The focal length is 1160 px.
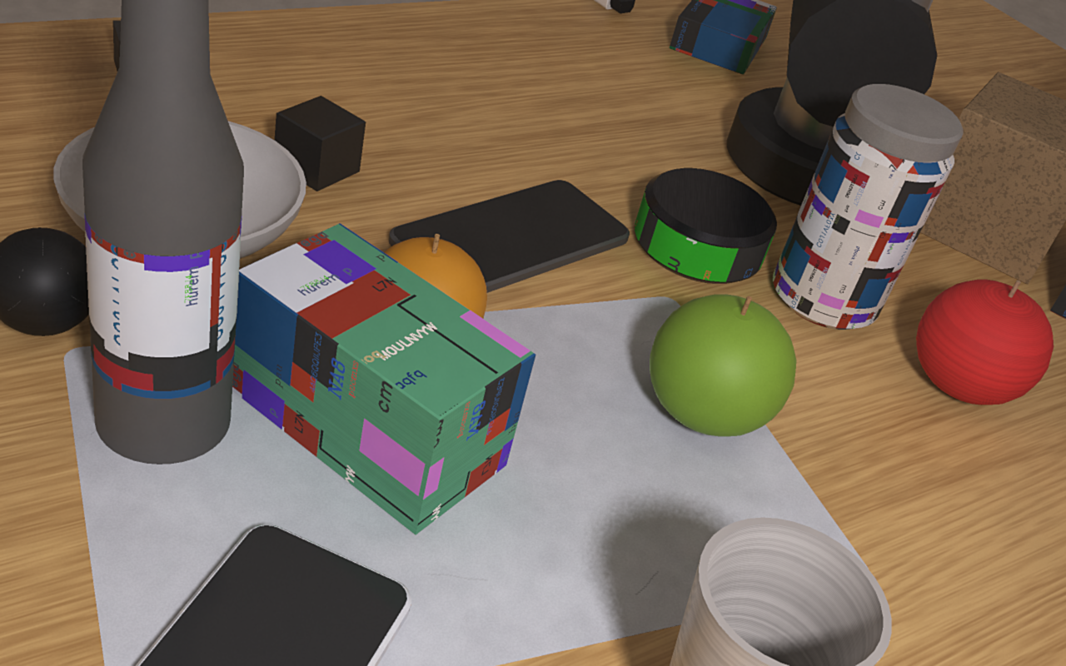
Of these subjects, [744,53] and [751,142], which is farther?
[744,53]

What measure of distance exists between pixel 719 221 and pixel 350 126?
0.230m

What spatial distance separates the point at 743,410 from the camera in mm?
565

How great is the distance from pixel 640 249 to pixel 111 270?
1.185 ft

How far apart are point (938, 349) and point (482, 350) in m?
0.284

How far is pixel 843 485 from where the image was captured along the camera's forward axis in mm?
594

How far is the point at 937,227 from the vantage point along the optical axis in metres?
0.806

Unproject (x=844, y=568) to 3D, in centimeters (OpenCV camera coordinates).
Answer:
(11.1, 8.4, 41.4)

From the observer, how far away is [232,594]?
0.459 meters

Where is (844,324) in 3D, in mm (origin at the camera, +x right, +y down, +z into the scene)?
(186, -5, 692)

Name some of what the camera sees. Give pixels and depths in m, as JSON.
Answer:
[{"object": "jar", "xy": [866, 206], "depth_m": 0.643}, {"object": "phone", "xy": [523, 231], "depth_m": 0.700}]

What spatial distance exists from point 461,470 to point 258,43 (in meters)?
0.450

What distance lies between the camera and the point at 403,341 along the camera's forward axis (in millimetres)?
499

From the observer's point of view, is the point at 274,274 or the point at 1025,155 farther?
the point at 1025,155

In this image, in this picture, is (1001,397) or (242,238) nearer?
(242,238)

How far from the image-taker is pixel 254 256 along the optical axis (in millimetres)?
642

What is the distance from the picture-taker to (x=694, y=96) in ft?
2.991

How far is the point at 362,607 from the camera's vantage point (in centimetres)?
46.7
